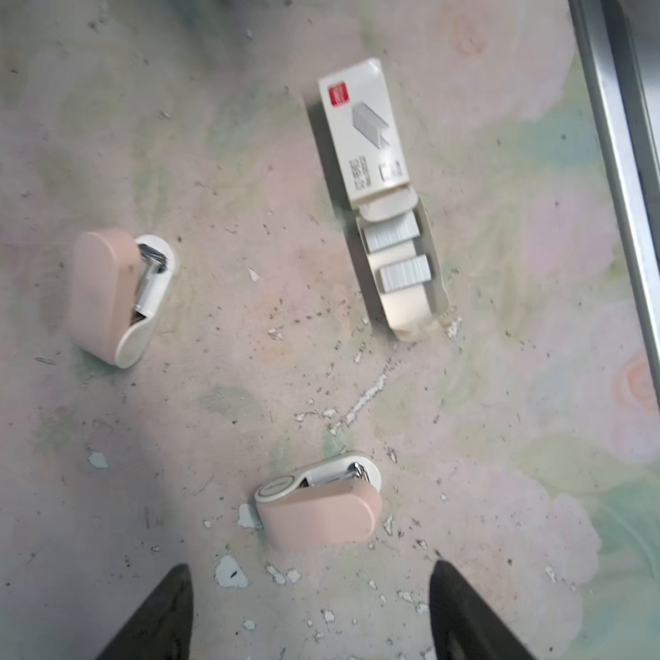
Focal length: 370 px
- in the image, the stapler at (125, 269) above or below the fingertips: above
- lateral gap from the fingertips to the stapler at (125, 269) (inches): 3.1 left
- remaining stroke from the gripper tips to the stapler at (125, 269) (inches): 4.1
